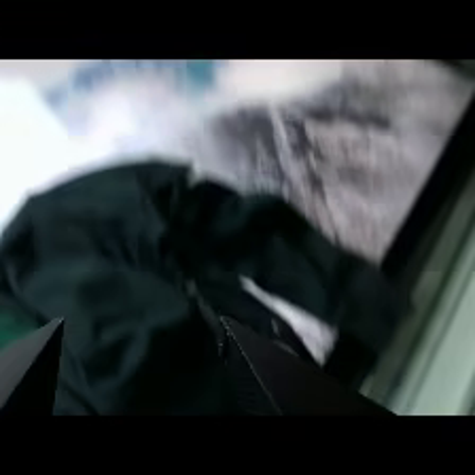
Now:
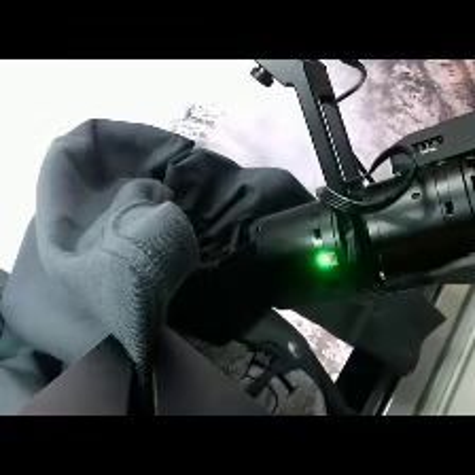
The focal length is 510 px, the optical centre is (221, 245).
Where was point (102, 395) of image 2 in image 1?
on the gripper
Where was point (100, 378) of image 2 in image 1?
on the gripper
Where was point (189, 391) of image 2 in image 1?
on the gripper
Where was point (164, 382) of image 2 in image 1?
on the gripper
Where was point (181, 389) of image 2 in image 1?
on the gripper
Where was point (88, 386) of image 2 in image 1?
on the gripper
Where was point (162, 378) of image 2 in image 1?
on the gripper
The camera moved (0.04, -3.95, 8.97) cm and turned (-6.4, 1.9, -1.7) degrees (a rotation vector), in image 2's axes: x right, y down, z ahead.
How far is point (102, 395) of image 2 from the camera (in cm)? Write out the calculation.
In image 1: it moves with the camera, so can't triangulate
Depth ~ 10.7 cm
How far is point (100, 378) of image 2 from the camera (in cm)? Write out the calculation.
In image 1: it moves with the camera, so can't triangulate
Depth ~ 11.4 cm
